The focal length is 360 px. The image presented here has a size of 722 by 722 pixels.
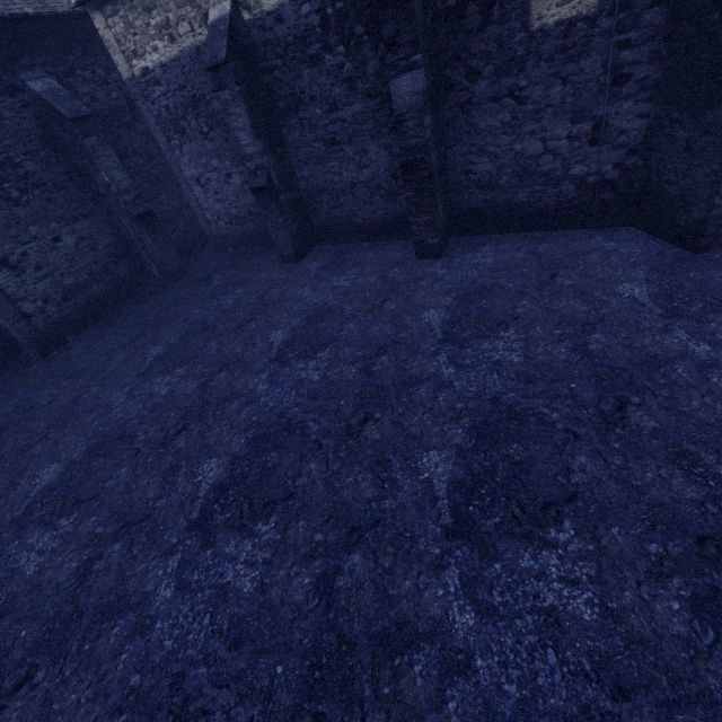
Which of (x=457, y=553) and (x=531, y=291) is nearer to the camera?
(x=457, y=553)

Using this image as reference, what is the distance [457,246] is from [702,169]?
442 centimetres

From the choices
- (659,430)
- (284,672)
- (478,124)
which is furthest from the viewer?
(478,124)

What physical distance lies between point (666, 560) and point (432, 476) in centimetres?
224

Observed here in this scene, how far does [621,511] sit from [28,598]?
23.0 ft

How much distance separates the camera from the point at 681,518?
3.45m

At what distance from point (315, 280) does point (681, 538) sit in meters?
8.38

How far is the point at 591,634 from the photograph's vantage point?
9.82 ft

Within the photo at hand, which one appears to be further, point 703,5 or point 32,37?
point 32,37

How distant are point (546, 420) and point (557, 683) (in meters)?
2.66

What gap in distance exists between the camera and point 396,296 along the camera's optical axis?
7895 millimetres

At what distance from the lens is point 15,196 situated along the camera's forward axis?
9.30 m

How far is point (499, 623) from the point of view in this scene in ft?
10.5

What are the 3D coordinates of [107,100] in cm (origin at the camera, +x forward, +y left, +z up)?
(1088, 763, 784)

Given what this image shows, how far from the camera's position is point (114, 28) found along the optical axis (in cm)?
950

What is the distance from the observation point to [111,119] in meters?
11.0

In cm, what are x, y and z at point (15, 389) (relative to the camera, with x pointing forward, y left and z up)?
(910, 872, -73)

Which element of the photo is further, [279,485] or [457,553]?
[279,485]

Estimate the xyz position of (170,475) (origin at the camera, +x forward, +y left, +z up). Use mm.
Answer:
(5543, 2919, -1758)

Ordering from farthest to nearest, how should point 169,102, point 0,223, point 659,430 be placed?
point 169,102 > point 0,223 > point 659,430

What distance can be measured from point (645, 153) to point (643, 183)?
0.51 m

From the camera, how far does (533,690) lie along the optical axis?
283cm

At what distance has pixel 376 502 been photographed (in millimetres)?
4359
